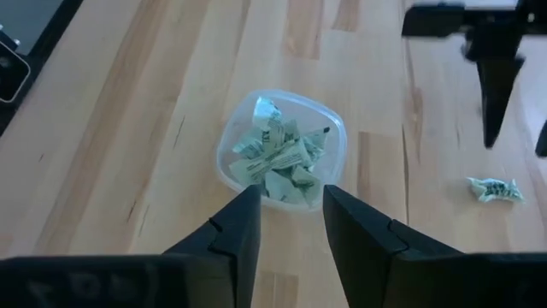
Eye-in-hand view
The distance from the camera to the surface at (529, 92) is 29.9 cm.
The actual distance between the surface at (173, 289) and the surface at (82, 223) is close to 23.3 cm.
As the crow flies, the surface at (37, 40) to the surface at (255, 149) is 27.2 cm.
The distance from the camera to the surface at (98, 259) is 3.6 cm.
Of the surface at (37, 40) and the surface at (173, 289), the one nearer the lens is the surface at (173, 289).
